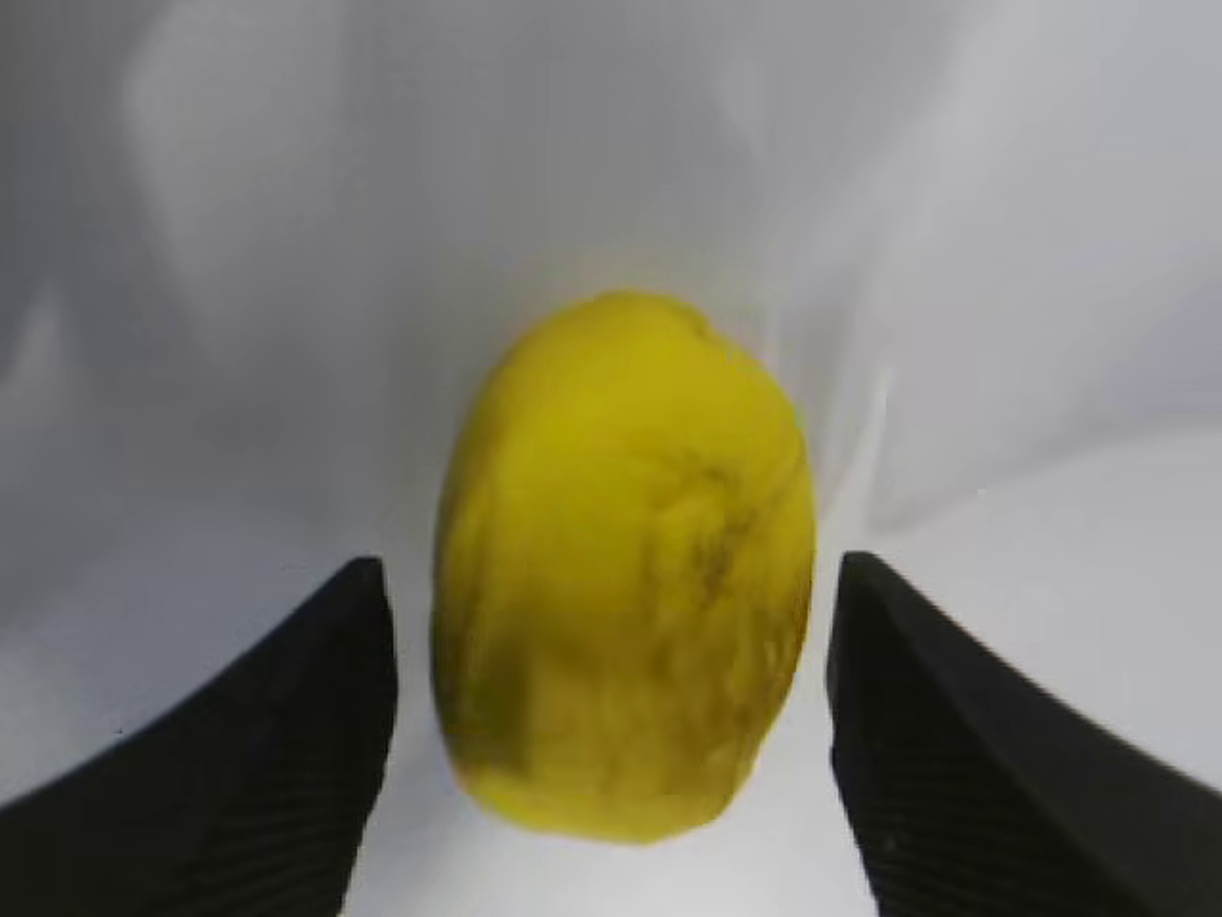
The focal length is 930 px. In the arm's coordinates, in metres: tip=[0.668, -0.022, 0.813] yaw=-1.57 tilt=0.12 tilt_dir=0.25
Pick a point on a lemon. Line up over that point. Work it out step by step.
Lemon: pixel (621, 562)
Going straight down, the gripper lands at: (606, 620)
Error right in the image ~ 0.002 m
Error up in the image ~ 0.017 m
Image right, in the arm's axes = (cos(yaw), sin(yaw)) = (cos(-1.57), sin(-1.57)) = (0.001, -1.000)
Image up, in the arm's axes = (-sin(yaw), cos(yaw)) = (1.000, 0.001)
Move = error right * image right + error up * image up = 0.002 * (0.001, -1.000) + 0.017 * (1.000, 0.001) = (0.017, -0.002) m
Target = tip + move = (0.668, -0.022) + (0.017, -0.002) = (0.685, -0.024) m
Distance to move = sqrt(0.017**2 + (-0.002)**2) = 0.017 m
Lined up before the move (within 0.02 m)? 0.017 < 0.02, so yes
